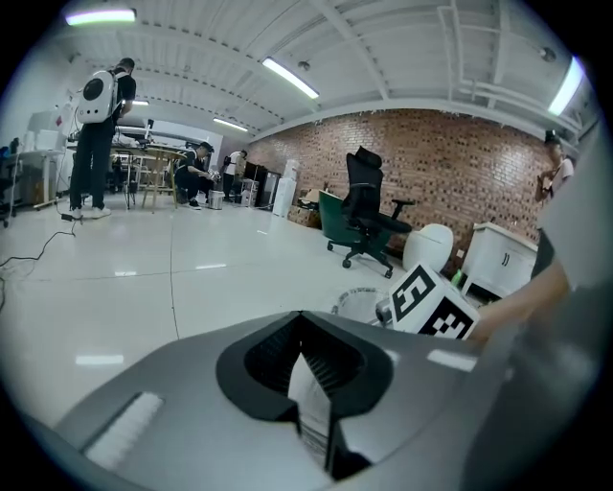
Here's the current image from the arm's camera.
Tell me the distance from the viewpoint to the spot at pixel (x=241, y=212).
Around 251 cm
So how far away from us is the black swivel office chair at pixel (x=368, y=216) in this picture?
Around 98 cm
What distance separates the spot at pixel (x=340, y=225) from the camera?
Around 192 cm
